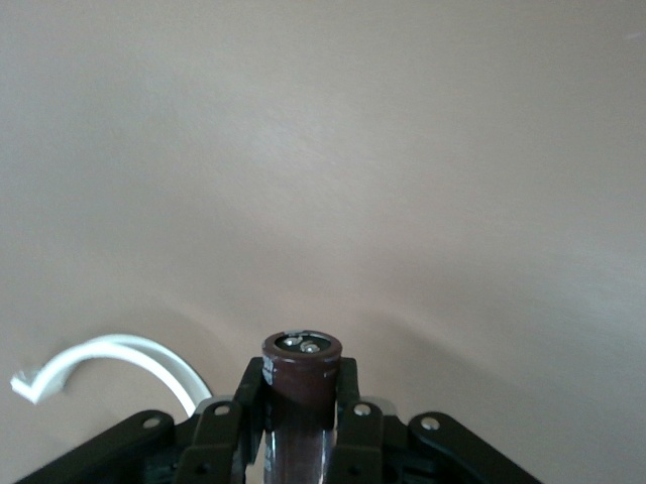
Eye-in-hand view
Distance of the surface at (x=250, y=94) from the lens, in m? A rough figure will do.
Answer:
about 0.27 m
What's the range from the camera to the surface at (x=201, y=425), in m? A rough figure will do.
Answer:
about 0.11 m
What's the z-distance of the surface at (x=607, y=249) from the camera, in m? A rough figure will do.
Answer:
about 0.24 m
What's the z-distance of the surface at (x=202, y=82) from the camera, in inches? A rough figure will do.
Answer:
about 11 in
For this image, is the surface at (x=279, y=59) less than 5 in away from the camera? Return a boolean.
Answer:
false
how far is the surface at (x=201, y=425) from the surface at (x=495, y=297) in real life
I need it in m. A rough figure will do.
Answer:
about 0.20 m
